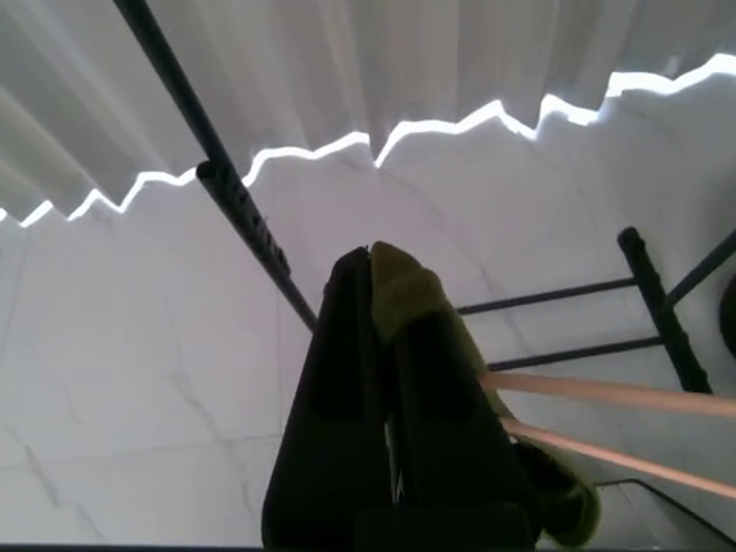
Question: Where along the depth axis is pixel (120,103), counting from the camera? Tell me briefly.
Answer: Roughly 115.3 cm from the viewpoint.

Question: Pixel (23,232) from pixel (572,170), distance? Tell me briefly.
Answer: Best guess: 156.4 cm.

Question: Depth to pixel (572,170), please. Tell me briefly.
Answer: About 130.7 cm.

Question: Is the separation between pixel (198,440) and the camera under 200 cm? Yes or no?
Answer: Yes

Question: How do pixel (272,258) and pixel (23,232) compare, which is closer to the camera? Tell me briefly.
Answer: Pixel (272,258), by the look of it.

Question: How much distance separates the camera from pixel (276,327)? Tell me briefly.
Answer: 121.7 cm, roughly.

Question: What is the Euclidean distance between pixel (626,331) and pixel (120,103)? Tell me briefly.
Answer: I get 127.7 cm.

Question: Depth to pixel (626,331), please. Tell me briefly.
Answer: Somewhere near 112.7 cm.

